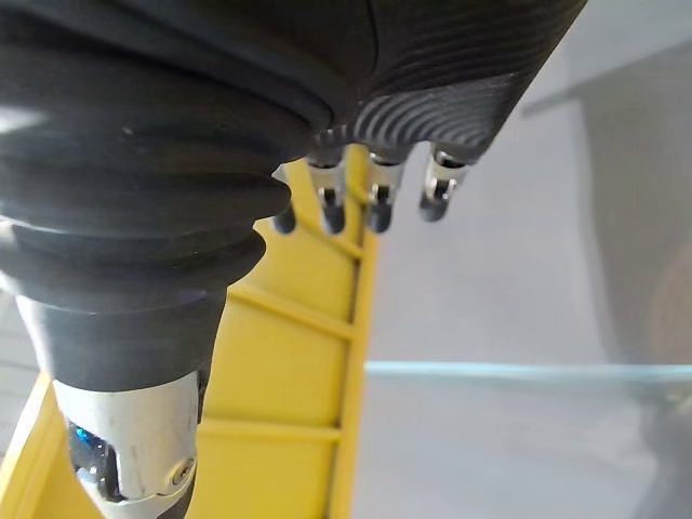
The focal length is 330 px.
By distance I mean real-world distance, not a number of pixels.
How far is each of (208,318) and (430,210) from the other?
0.423 feet

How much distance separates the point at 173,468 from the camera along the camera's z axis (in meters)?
0.08

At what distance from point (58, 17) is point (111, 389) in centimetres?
5.9

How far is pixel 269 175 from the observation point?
6.8cm

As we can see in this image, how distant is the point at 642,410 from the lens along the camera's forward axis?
61.4cm

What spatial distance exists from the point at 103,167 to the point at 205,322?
0.04 meters

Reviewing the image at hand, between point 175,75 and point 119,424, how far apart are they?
65 millimetres

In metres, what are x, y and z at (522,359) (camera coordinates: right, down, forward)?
(0.431, 0.202, 0.769)

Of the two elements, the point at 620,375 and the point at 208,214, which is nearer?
the point at 208,214

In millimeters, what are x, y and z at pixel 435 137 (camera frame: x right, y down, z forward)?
(26, -37, 89)

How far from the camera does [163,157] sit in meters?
0.05

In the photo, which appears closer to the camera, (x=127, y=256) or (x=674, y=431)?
(x=127, y=256)

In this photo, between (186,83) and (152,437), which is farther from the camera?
(152,437)

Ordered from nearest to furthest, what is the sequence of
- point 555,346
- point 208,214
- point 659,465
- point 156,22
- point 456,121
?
point 156,22
point 208,214
point 456,121
point 659,465
point 555,346

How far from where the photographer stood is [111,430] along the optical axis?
0.07 metres

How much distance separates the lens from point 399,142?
91 millimetres

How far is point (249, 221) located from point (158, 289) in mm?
21

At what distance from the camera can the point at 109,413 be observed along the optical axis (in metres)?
0.06

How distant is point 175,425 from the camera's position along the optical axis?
76 mm

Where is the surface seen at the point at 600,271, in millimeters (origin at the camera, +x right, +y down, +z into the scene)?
(587, -2, 736)

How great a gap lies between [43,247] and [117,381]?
0.091ft

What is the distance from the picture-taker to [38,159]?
0.04m

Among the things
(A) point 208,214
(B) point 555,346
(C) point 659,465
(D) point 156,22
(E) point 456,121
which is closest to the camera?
(D) point 156,22
